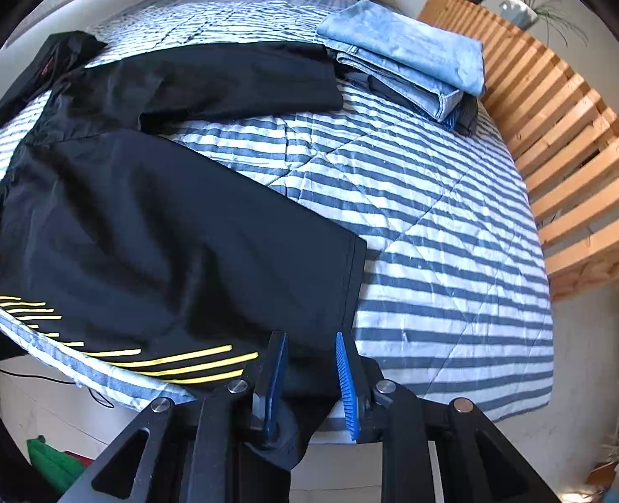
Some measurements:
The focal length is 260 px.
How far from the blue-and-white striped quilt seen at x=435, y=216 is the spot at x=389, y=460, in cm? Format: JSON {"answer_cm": 23.8}
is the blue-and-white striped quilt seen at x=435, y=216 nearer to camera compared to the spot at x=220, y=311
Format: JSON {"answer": false}
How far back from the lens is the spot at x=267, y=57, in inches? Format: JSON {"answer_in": 10.9}
